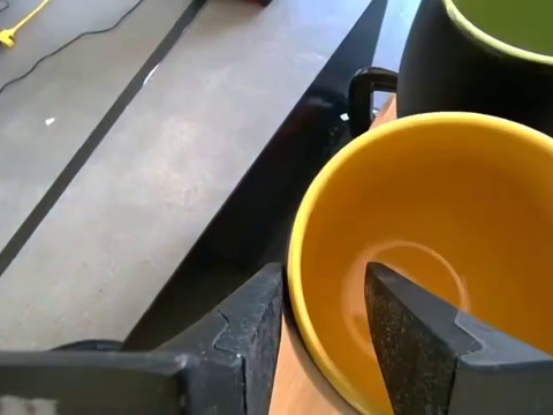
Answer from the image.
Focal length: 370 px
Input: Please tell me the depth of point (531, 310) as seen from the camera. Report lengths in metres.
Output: 0.114 m.
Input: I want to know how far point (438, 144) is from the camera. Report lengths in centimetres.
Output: 10.9 cm.
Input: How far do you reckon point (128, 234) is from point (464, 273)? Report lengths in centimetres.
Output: 116.9 cm.
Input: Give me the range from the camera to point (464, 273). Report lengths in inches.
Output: 5.3 in.
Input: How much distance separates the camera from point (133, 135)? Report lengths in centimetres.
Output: 132.7 cm.
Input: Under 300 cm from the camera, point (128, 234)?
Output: Yes.
